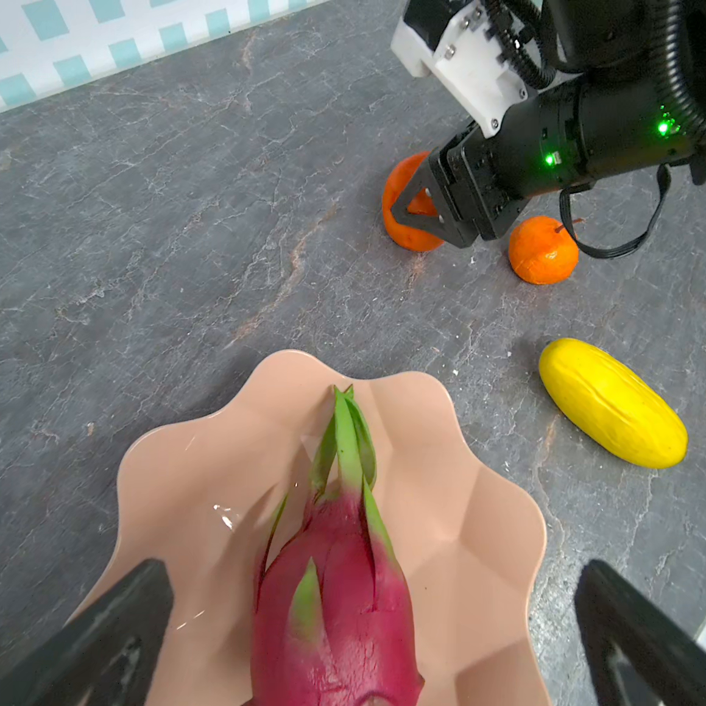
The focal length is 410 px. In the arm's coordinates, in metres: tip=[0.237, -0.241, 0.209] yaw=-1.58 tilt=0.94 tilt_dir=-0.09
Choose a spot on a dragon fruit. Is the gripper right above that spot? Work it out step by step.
Dragon fruit: at (335, 608)
Going straight down, the gripper lands at: (342, 583)
Offset right in the picture ≈ -0.004 m
Offset up in the picture ≈ -0.009 m
Picture right, in the arm's axes = (cos(yaw), sin(yaw)) = (cos(-1.58), sin(-1.58)) = (-0.009, -1.000)
Picture up, in the arm's axes = (-sin(yaw), cos(yaw)) = (1.000, -0.009)
Move = offset right * picture right + offset up * picture up = -0.004 * (-0.009, -1.000) + (-0.009) * (1.000, -0.009) = (-0.009, 0.004) m
Target = tip + move = (0.237, -0.241) + (-0.009, 0.004) = (0.228, -0.237) m
Distance to move = sqrt((-0.009)^2 + 0.004^2) = 0.010 m
Lined up (within 0.02 m)? 0.010 < 0.02, so yes
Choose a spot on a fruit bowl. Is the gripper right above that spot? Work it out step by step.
Fruit bowl: at (475, 506)
Going straight down, the gripper lands at: (342, 583)
Offset right in the picture ≈ 0.086 m
Offset up in the picture ≈ 0.040 m
Picture right, in the arm's axes = (cos(yaw), sin(yaw)) = (cos(-1.58), sin(-1.58)) = (-0.009, -1.000)
Picture up, in the arm's axes = (-sin(yaw), cos(yaw)) = (1.000, -0.009)
Move = offset right * picture right + offset up * picture up = 0.086 * (-0.009, -1.000) + 0.040 * (1.000, -0.009) = (0.039, -0.086) m
Target = tip + move = (0.237, -0.241) + (0.039, -0.086) = (0.276, -0.327) m
Distance to move = sqrt(0.039^2 + (-0.086)^2) = 0.094 m
Lined up (within 0.02 m)? 0.094 >= 0.02, so no
